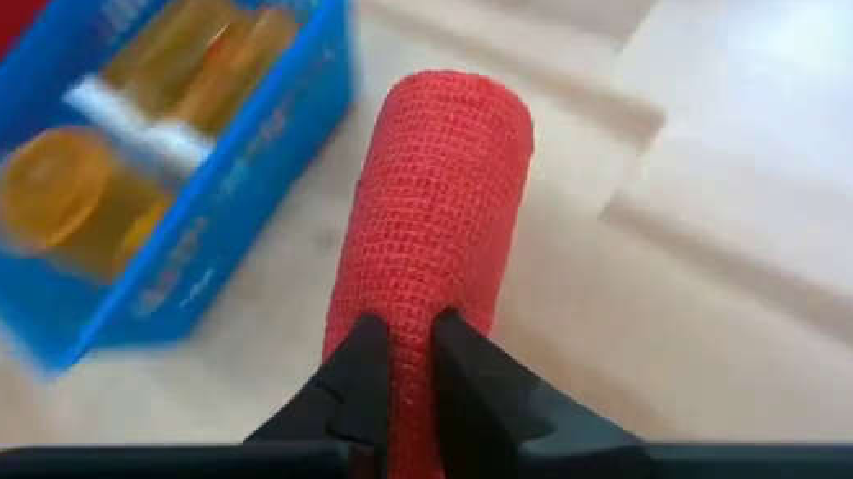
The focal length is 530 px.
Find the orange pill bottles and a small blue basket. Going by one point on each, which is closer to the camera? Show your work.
Orange pill bottles: at (82, 191), depth: about 15.0 cm
Small blue basket: at (246, 191), depth: about 17.8 cm
Depths: 15.0 < 17.8
Answer: orange pill bottles
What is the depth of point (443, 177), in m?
0.112
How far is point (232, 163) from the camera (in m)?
0.164
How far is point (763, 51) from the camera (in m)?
0.178
